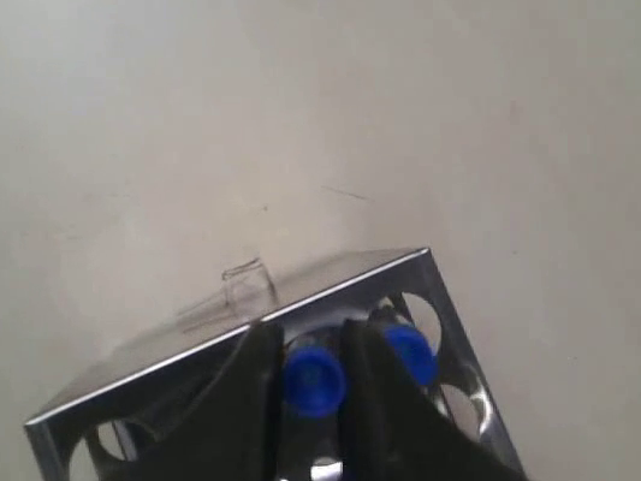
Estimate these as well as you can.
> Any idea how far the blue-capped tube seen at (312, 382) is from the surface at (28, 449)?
~0.160 m
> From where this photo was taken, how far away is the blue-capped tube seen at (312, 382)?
Somewhere near 0.108 m.
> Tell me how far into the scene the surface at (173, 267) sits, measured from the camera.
Somewhere near 0.234 m.
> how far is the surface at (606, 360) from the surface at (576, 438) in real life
roughly 0.036 m
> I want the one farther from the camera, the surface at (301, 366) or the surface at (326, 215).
Probably the surface at (326, 215).
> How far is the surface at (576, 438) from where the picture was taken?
I'd estimate 0.258 m.
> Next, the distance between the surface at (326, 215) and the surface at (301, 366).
approx 0.142 m
